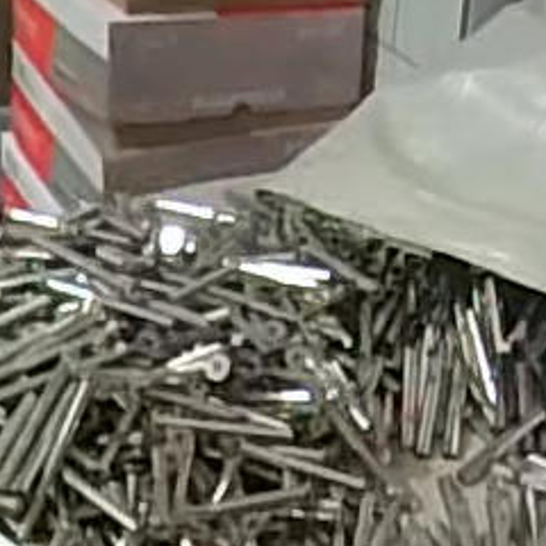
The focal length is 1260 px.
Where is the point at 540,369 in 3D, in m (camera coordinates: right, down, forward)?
(0.160, 0.058, 0.749)

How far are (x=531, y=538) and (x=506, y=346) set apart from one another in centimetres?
15.8

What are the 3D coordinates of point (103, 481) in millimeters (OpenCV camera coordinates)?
(-78, 96, 602)

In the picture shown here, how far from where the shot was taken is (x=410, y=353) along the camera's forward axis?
2.469 ft

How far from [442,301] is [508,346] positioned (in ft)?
0.161

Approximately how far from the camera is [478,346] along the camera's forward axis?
2.500 ft

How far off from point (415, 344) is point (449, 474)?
94mm

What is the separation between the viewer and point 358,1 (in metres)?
1.329

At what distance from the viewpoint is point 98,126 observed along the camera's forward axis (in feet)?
4.256

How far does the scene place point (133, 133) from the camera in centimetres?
129.7

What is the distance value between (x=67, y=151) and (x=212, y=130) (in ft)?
0.577

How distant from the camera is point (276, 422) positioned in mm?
657

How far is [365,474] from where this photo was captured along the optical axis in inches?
26.71

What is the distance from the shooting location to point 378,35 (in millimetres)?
1350

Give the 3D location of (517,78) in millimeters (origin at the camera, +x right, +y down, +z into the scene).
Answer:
(166, -132, 843)

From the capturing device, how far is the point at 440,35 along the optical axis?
49.49 inches
